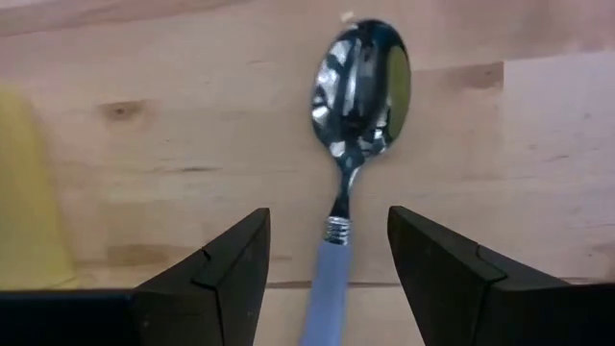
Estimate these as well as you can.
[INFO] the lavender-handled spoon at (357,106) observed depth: 12 centimetres
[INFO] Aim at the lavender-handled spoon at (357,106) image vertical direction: up
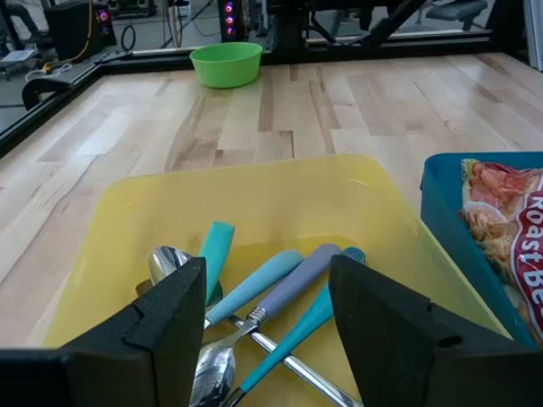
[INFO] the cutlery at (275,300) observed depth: 23 centimetres
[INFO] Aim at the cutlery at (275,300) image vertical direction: down
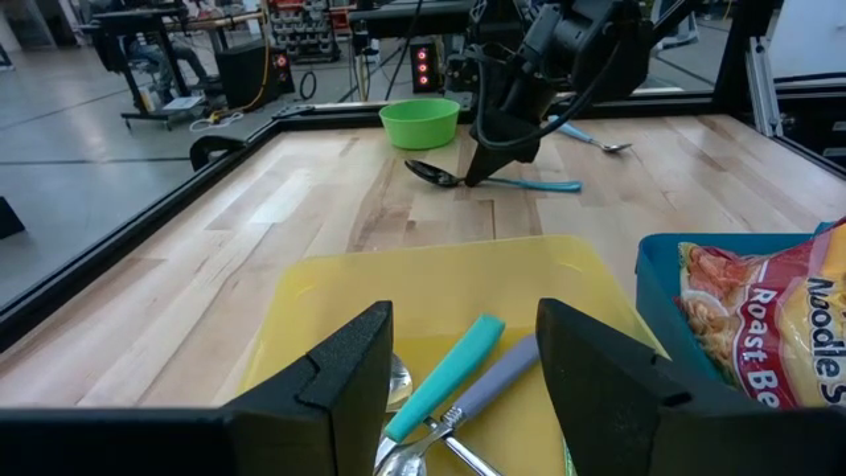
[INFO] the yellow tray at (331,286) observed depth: 26 centimetres
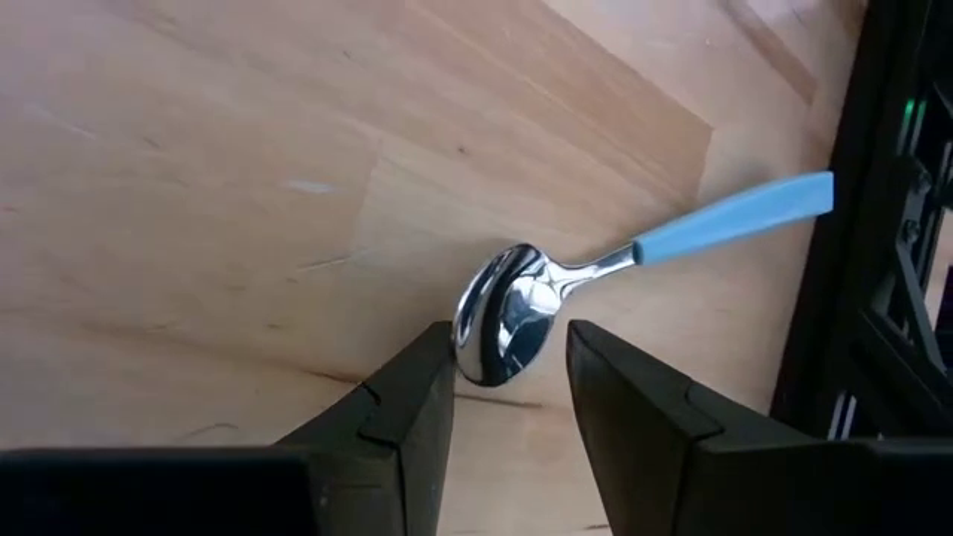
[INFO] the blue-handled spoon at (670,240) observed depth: 15 centimetres
